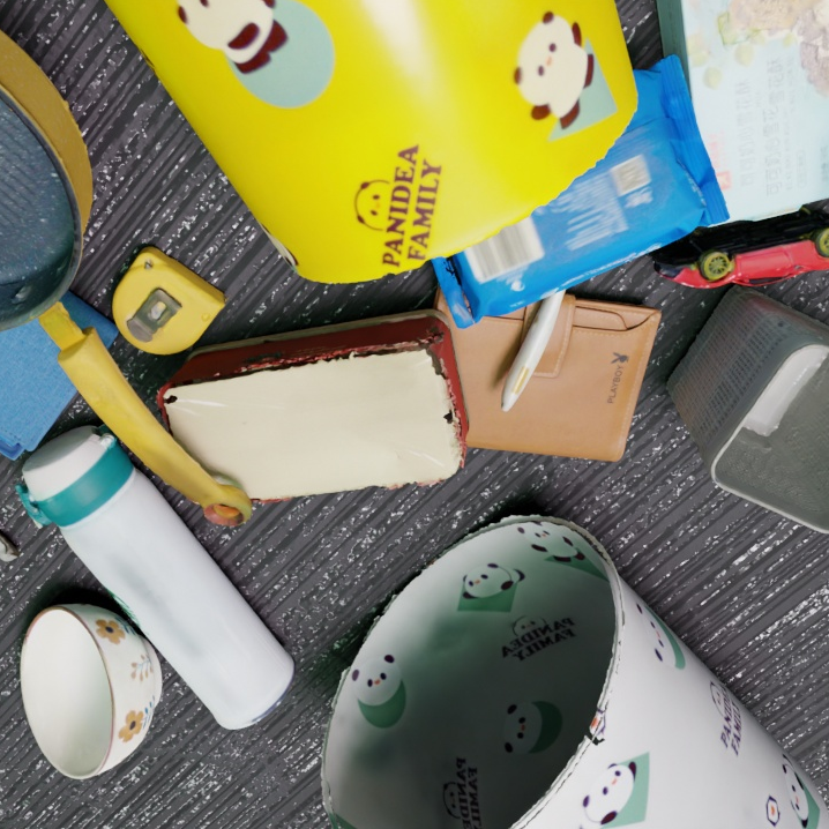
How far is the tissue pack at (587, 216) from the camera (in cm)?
55.9
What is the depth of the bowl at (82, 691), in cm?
71.6
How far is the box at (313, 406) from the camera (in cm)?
60.9
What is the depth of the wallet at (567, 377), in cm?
63.8
